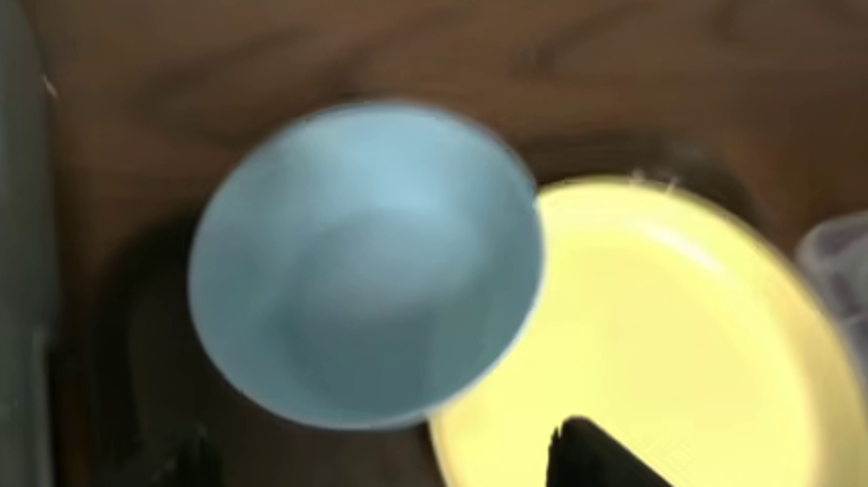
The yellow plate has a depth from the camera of 277 millimeters.
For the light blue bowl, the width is 122 millimeters.
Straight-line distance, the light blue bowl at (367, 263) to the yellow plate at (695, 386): 149 millimeters.
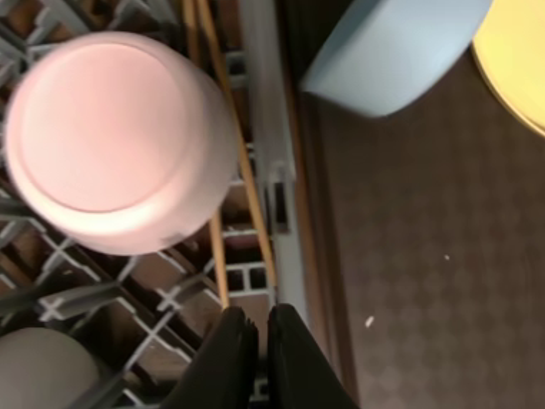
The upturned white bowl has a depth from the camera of 205 millimeters.
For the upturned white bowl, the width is 108 millimeters.
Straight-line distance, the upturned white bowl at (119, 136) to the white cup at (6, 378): 130 millimeters.
